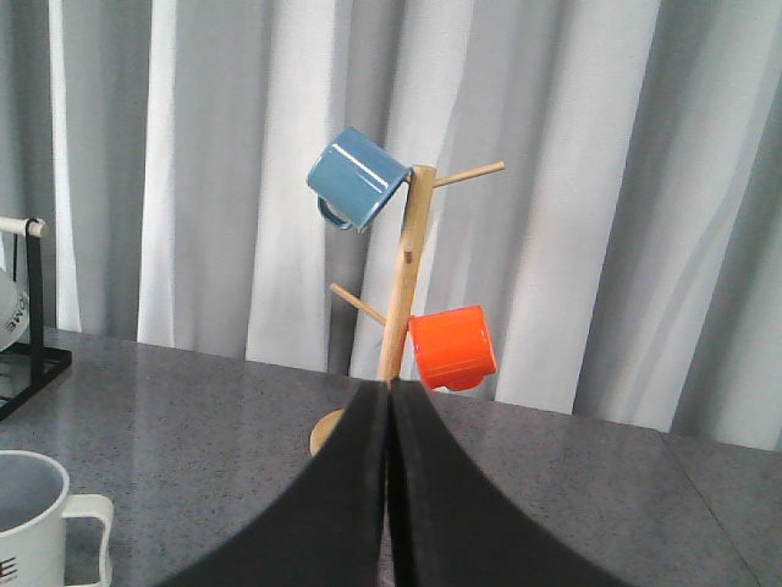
Query: how wide would u say the cup seen at (354, 176) is
A) 48 mm
B) 33 mm
C) 69 mm
D) 101 mm
Result: C) 69 mm
Query: i need the depth for the cup seen at (354, 176)
A) 976 mm
B) 135 mm
C) 261 mm
D) 505 mm
Result: D) 505 mm
